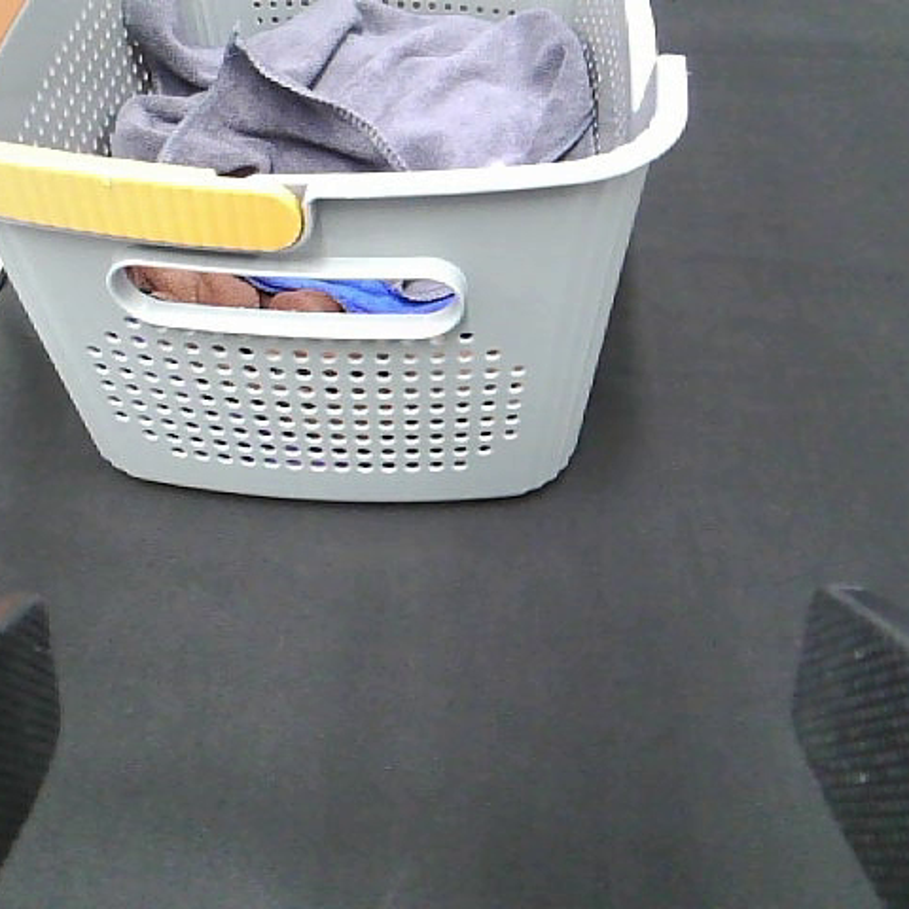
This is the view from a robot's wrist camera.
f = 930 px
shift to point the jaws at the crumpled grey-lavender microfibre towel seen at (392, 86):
1 cm left, then 6 cm up
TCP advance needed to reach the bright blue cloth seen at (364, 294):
32 cm
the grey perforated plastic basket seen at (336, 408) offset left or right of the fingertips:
3 cm left
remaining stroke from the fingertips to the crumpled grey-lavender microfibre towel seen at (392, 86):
44 cm
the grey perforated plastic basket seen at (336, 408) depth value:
37 cm
